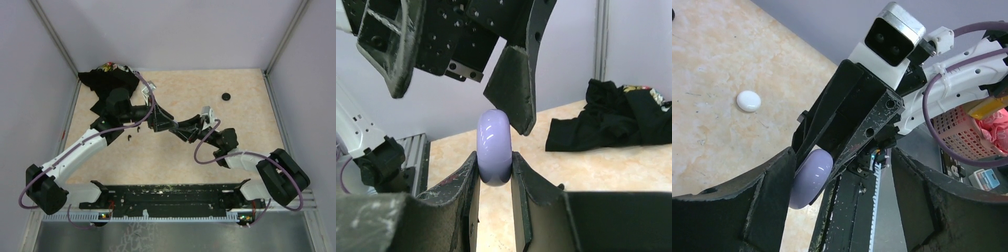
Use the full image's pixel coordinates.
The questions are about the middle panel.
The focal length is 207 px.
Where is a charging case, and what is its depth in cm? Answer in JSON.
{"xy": [494, 147], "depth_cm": 11.4}
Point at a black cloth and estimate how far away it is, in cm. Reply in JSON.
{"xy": [619, 118], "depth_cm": 51.5}
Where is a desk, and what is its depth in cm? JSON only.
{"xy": [609, 170], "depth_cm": 46.6}
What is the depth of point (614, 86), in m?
0.661
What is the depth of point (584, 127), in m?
0.592
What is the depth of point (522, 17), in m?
0.161
